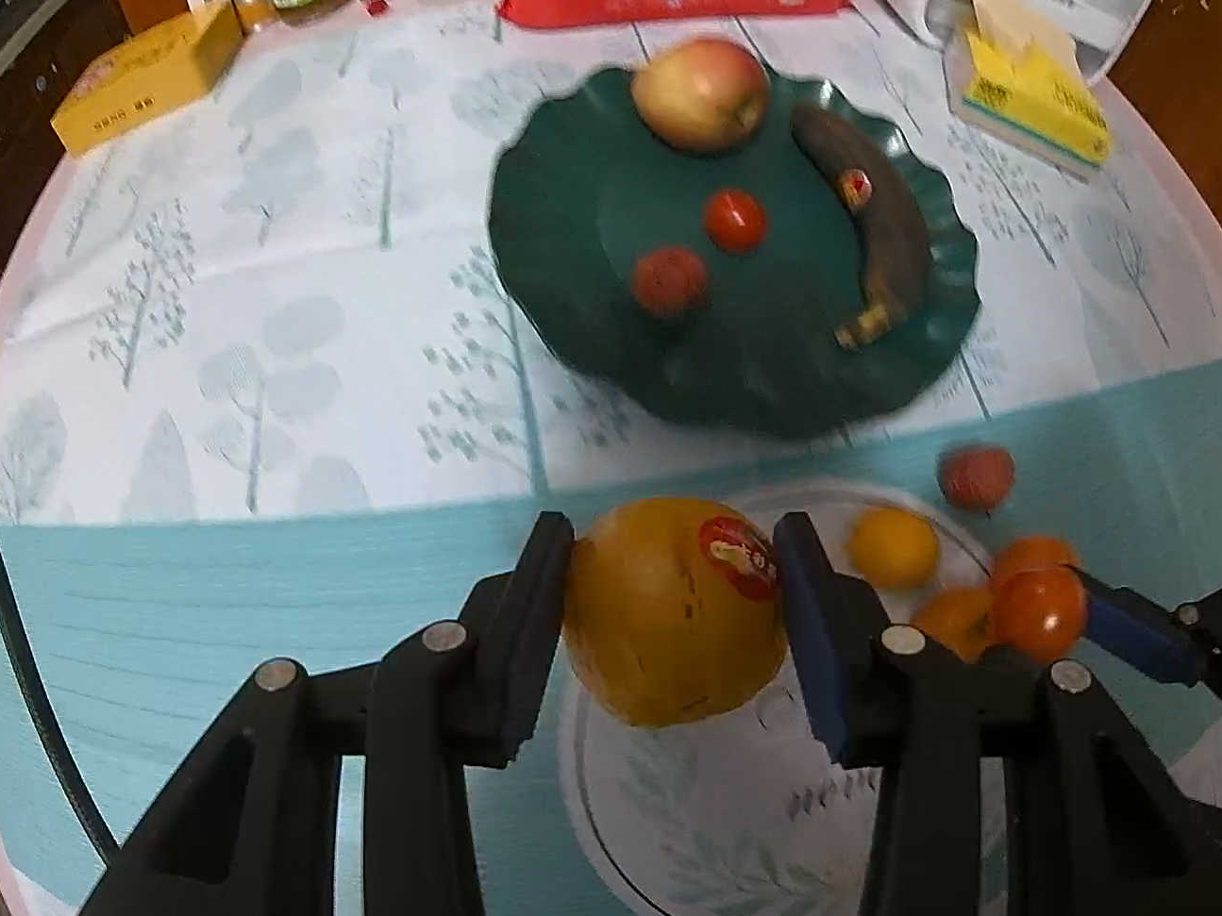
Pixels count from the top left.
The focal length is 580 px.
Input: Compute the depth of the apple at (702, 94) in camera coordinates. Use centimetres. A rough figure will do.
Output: ~26cm
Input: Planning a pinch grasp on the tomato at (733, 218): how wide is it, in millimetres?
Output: ~30mm
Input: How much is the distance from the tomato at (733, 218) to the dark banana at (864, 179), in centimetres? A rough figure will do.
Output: ~8cm
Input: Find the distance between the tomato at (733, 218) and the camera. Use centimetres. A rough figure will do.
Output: ~25cm
